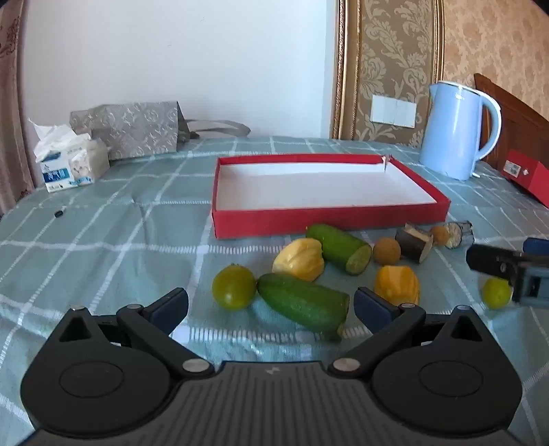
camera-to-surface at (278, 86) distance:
0.746 metres
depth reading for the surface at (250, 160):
0.414 metres
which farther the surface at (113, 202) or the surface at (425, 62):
The surface at (425, 62)
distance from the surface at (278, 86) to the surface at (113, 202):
0.642 metres
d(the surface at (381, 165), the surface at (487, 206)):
0.246 metres
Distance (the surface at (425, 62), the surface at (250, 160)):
0.745 metres
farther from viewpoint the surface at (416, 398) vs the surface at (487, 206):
The surface at (487, 206)
